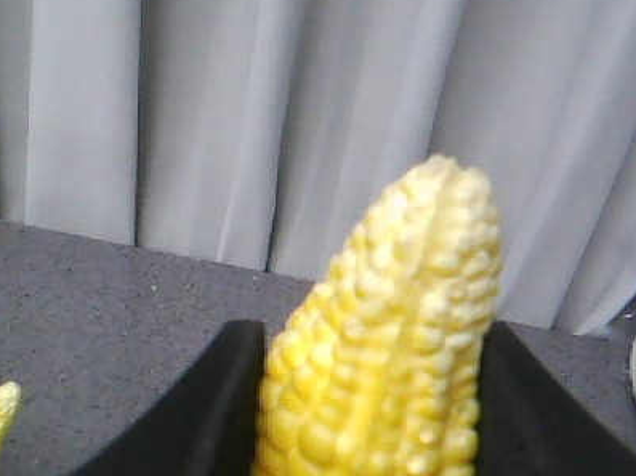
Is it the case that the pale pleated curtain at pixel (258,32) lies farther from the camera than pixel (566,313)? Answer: nope
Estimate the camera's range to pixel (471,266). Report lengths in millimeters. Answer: Its depth is about 104 mm.
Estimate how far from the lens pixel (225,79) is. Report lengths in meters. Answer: I'd say 0.650 m.
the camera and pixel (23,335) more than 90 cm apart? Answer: nope
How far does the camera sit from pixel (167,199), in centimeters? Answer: Estimated at 71.9 cm.
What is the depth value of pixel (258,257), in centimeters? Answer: Close to 72.8 cm.
